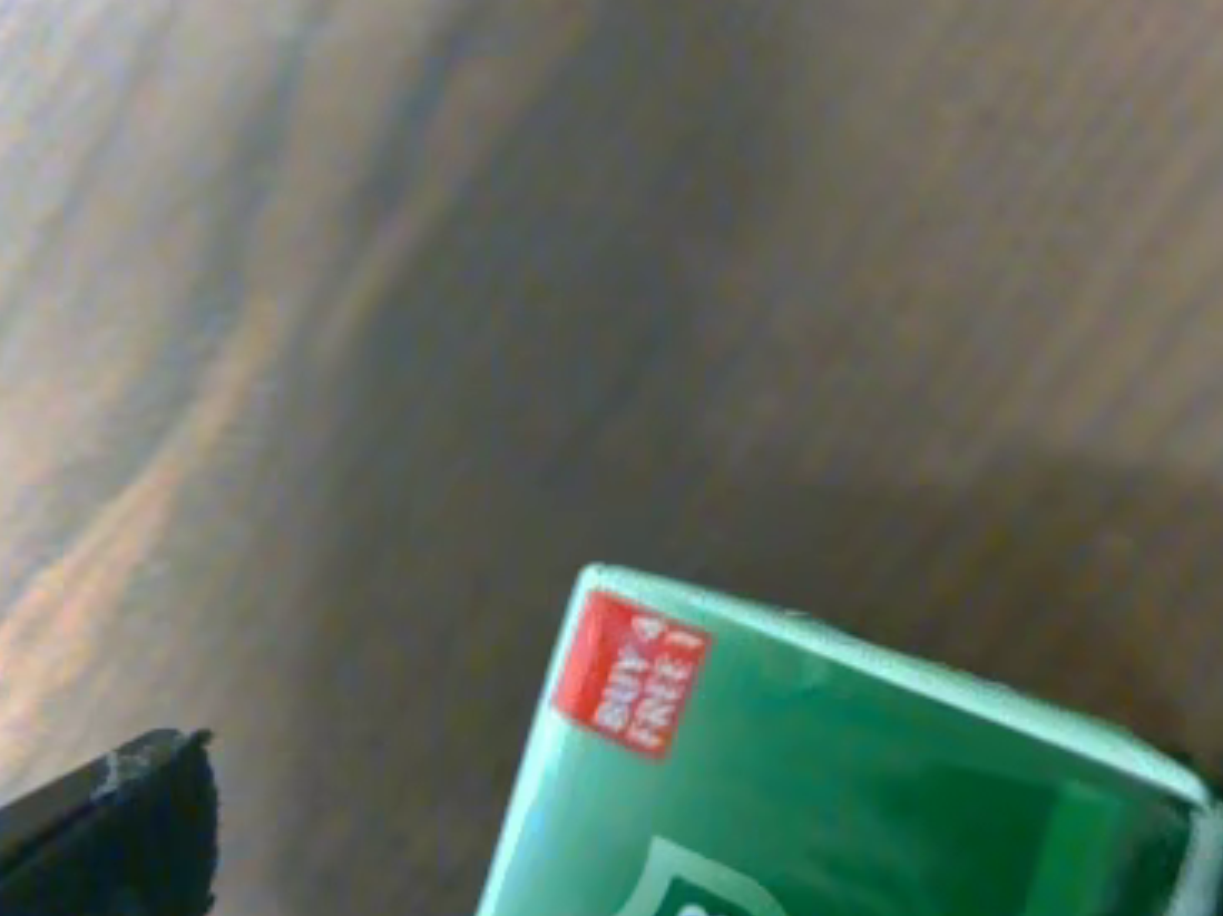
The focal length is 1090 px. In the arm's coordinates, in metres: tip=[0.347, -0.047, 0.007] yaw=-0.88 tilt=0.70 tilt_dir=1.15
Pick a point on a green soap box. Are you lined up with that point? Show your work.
Green soap box: pixel (850, 850)
Where the gripper would land if lowered straight down: (693, 838)
Gap right in the picture ≈ 0.016 m
Gap up in the picture ≈ 0.002 m
Picture right, in the arm's axes = (cos(yaw), sin(yaw)) = (cos(-0.88), sin(-0.88)) = (0.637, -0.771)
Picture up, in the arm's axes = (-sin(yaw), cos(yaw)) = (0.771, 0.637)
Move = gap right × picture right + gap up × picture up = 0.016 × (0.637, -0.771) + 0.002 × (0.771, 0.637) = (0.012, -0.011) m
Goal = tip + move = (0.347, -0.047) + (0.012, -0.011) = (0.359, -0.058) m
Distance to move = √(0.012² + (-0.011)²) = 0.016 m
Lined up (within 0.02 m)? 0.016 < 0.02, so yes
